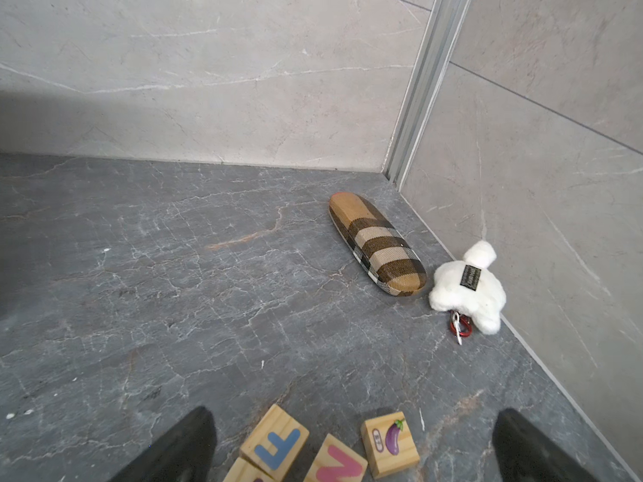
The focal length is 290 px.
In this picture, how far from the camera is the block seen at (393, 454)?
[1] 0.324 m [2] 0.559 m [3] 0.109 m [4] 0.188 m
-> 4
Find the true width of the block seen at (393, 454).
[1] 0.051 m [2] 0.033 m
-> 2
